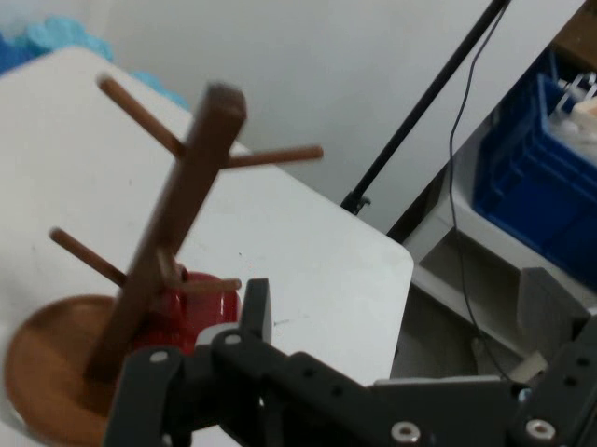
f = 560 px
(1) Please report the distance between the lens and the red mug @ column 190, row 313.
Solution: 44 cm.
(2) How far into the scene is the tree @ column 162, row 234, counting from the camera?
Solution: 35 cm.
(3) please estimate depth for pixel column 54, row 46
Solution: 82 cm.
